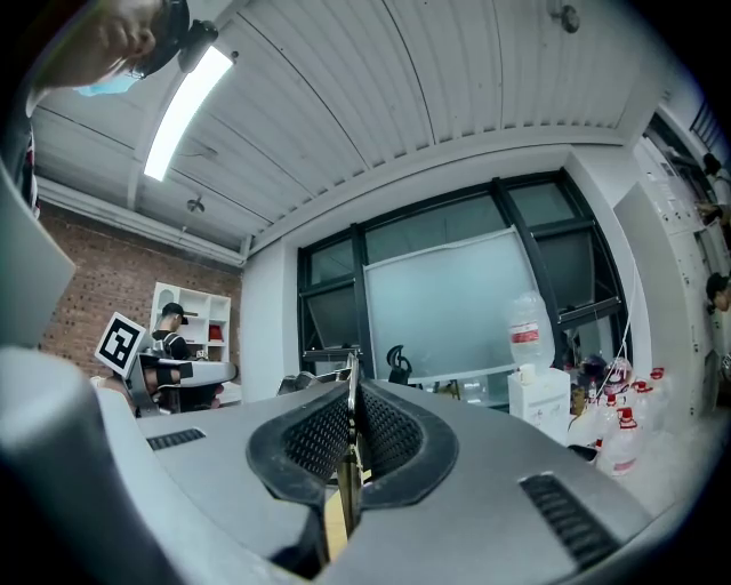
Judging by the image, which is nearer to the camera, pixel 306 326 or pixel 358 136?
pixel 358 136

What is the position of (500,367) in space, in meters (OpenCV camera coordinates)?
(1.168, 0.610, 1.175)

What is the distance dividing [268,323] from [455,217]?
2503 millimetres

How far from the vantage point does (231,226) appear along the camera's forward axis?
2.042 metres

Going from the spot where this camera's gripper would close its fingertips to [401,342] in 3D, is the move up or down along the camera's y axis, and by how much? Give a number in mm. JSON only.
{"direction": "down", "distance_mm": 399}

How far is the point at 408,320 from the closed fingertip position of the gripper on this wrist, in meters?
1.590

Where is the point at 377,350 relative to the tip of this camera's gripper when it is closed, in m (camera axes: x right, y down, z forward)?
(0.155, 0.503, 1.597)

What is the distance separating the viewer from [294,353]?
6.430ft

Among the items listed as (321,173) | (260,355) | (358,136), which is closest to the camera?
(358,136)

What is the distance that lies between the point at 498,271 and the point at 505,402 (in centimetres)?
119.0

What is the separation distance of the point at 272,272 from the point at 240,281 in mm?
888

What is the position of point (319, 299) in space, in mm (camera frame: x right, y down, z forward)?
(-551, 58, 2144)

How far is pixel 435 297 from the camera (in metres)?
1.543

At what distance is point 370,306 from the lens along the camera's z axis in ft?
5.957

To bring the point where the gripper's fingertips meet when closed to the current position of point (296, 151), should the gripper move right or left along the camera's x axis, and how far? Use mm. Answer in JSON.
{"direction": "left", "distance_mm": 609}

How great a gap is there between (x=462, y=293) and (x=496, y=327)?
42.6cm

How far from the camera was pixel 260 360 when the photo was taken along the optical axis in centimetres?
196.6

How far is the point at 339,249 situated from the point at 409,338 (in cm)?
141.8

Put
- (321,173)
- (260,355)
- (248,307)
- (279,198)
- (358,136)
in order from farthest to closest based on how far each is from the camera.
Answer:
(248,307), (260,355), (279,198), (321,173), (358,136)

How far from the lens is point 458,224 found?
5.292ft

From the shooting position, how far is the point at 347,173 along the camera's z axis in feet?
5.276

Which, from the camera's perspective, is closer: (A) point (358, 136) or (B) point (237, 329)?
(A) point (358, 136)

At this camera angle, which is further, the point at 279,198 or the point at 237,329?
the point at 237,329

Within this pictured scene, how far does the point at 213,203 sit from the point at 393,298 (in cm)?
242.9

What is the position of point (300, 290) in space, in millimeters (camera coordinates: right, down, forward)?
(-816, -60, 2206)

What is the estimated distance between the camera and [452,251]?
5.033 ft

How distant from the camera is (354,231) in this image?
1.972m
